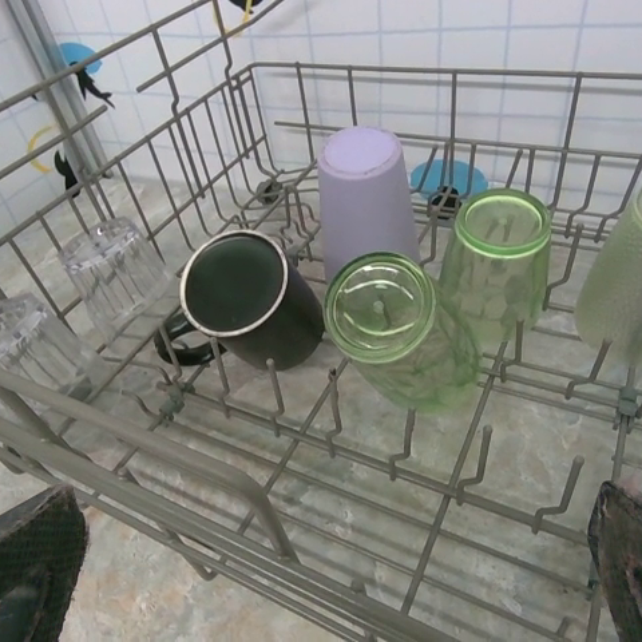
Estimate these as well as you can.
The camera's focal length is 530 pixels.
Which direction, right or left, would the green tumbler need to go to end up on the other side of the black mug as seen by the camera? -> left
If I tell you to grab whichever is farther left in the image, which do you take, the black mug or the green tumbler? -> the black mug
